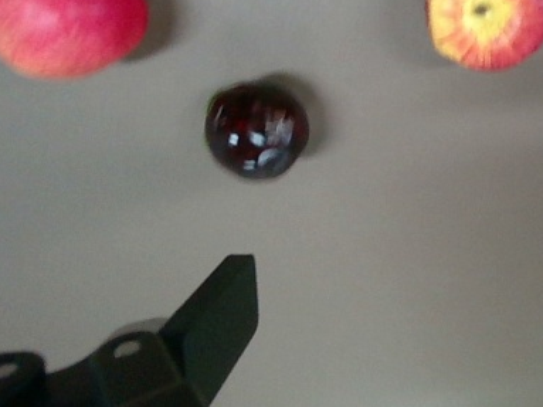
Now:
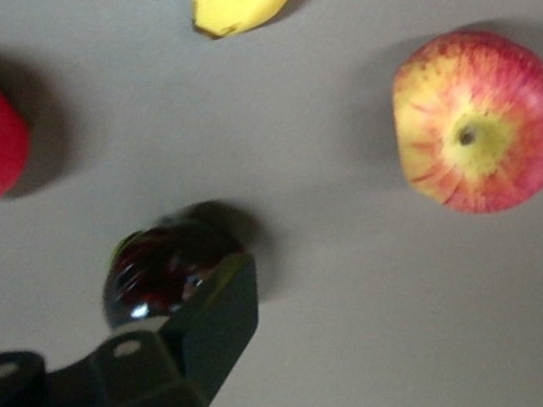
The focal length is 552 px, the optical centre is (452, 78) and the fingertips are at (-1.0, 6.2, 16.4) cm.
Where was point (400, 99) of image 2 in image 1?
out of view
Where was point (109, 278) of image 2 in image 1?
[209, 115]
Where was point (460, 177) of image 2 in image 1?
[473, 39]
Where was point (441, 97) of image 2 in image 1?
out of view
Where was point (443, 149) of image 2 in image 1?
[463, 17]
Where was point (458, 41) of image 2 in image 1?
out of view
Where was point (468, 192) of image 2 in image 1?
[479, 50]
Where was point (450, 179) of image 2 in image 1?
[466, 40]
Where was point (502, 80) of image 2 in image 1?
out of view
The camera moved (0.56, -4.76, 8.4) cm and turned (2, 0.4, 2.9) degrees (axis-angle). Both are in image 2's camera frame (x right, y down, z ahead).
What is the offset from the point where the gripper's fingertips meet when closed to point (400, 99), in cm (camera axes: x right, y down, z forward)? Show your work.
Match in image 1: out of view, so can't triangulate
Depth ≈ 20.4 cm
Right of the camera = (x - centre x) * depth / focal length = (400 - 452) * 20.4 / 552 = -1.9 cm
Down from the camera = (y - centre y) * depth / focal length = (99 - 78) * 20.4 / 552 = 0.8 cm
From the fingertips = (right, down, depth) - fingertips = (-1.9, 0.8, 20.4) - (-1.0, 6.2, 16.4) = (-0.9, -5.4, 4.0) cm
Would the fingertips close on that exact spot? no
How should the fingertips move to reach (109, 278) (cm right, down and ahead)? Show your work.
Match in image 1: (209, 115)
Lens distortion: small
Without the rotation = (209, 115) rotated by (-2, -0.4, -2.9) degrees = (206, 147)
Parallax in y = 147 - 278 = -131 px
Pixels from centre = 147 - 78 = 69 px
Depth = (focal length * move down - pixels from centre * move ahead) / parallax = (552 * (-4.76) - 69 * 8.4) / (-131) = (-2627.52 - 579.6) / (-131) = -3207.12 / (-131) = 24.5 cm
Right of the camera ≈ -15.4 cm
Down from the camera ≈ 9.0 cm
From the fingertips = (right, down, depth) - fingertips = (-15.4, 9.0, 24.5) - (-1.0, 6.2, 16.4) = (-14.4, 2.8, 8.1) cm
Would the fingertips close on that exact spot? no
